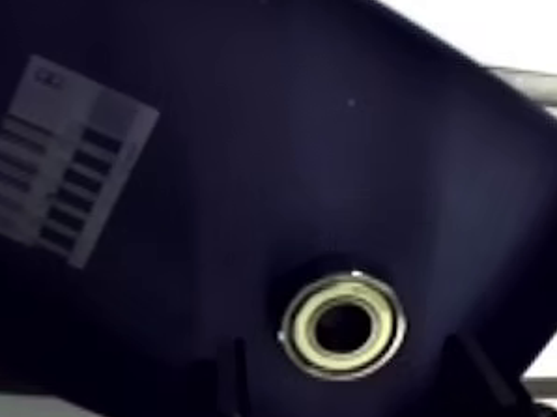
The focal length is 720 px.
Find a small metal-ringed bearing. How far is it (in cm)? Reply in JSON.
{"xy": [344, 298], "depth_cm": 19.0}
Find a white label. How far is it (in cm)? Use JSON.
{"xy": [73, 129], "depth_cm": 17.8}
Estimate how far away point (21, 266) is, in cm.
19.5
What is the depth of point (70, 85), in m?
0.17
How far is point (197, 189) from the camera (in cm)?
18.6
